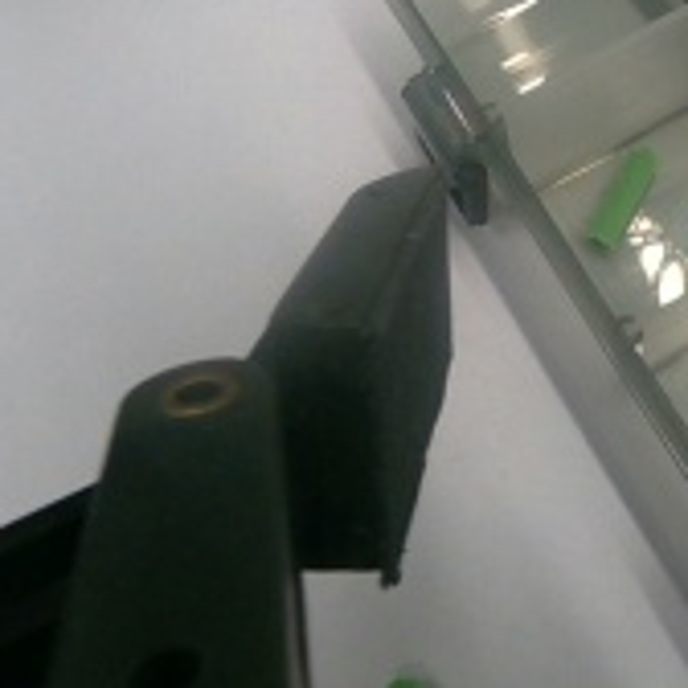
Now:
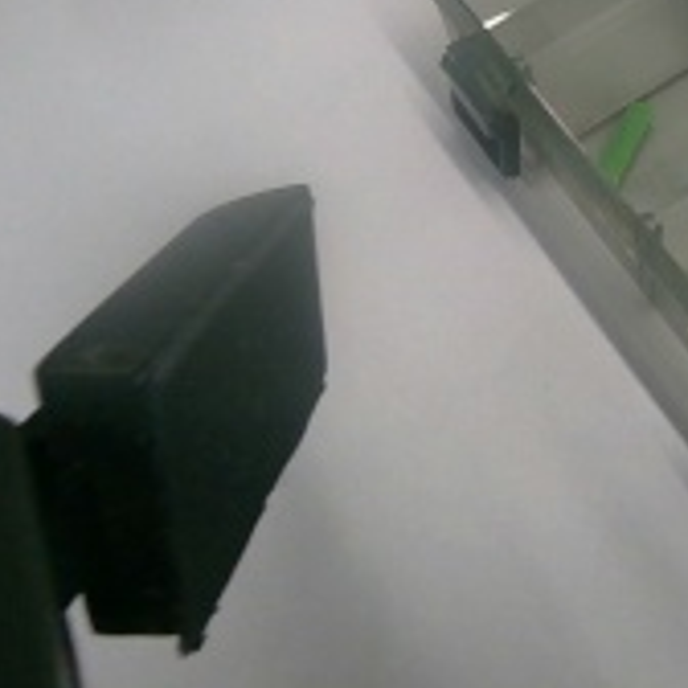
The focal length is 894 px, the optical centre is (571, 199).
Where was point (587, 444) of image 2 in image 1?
[543, 546]
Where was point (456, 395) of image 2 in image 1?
hidden
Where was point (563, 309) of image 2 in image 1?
[526, 383]
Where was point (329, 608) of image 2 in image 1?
out of view
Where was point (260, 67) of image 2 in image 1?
[203, 66]
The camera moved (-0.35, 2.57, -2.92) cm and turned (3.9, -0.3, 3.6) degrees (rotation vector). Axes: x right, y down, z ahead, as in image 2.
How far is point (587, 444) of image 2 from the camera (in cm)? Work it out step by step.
In image 1: (543, 546)
Lens distortion: small
With the camera's turn undone = (543, 546) rotated by (-3.9, 0.3, -3.6) degrees = (571, 619)
Shift in y = 619 - 444 = 175 px
Pixels from centre = 619 - 199 = 420 px
Depth = (focal length × move down - pixels from centre × move ahead) / shift = (894 × 2.57 - 420 × (-2.92)) / 175 = (2297.58 - (-1226.4)) / 175 = 3523.98 / 175 = 20.1 cm
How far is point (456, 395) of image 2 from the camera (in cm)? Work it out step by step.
In image 1: hidden, so can't triangulate
Depth by eye ≈ 20.7 cm
